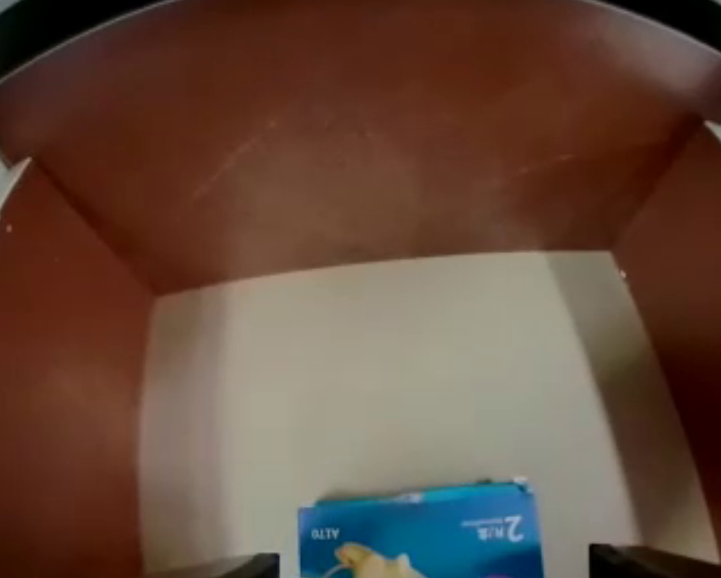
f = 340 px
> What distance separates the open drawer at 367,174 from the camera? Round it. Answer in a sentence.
The open drawer at 367,174 lies at roughly 15 cm from the camera.
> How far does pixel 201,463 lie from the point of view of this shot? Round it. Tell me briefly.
The depth of pixel 201,463 is 16 cm.
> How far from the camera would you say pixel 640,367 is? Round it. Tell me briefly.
The depth at pixel 640,367 is 15 cm.
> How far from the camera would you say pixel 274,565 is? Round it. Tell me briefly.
Pixel 274,565 sits 7 cm from the camera.
